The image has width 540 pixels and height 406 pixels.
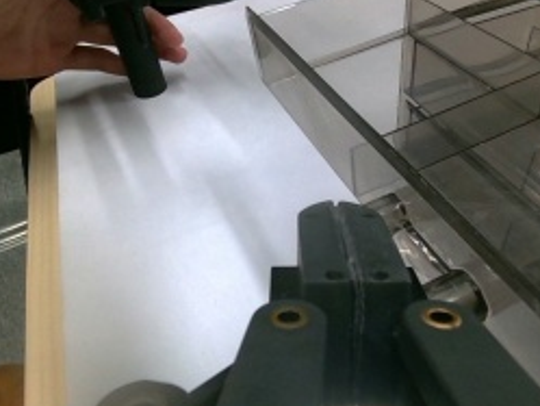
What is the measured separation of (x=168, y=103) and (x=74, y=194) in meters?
0.10

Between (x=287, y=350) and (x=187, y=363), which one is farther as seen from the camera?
(x=187, y=363)

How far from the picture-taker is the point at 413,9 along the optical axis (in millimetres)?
193

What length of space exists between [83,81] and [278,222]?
0.23 metres

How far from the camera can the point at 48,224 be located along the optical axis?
0.28 metres

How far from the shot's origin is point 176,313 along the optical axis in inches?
7.84

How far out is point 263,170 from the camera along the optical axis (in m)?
0.26

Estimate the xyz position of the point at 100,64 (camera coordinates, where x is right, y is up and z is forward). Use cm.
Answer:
(-12.0, 9.9, 34.5)

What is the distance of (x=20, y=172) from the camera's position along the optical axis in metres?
1.53

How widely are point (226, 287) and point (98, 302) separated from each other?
57 millimetres

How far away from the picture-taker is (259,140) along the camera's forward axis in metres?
0.28

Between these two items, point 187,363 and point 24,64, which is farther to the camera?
point 24,64

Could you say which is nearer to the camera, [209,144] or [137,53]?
[209,144]

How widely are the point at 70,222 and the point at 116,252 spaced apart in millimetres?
39

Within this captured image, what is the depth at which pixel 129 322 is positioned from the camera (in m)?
0.20

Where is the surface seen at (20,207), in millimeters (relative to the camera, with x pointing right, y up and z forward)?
(-719, -13, 1395)

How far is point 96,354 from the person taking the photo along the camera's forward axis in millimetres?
191
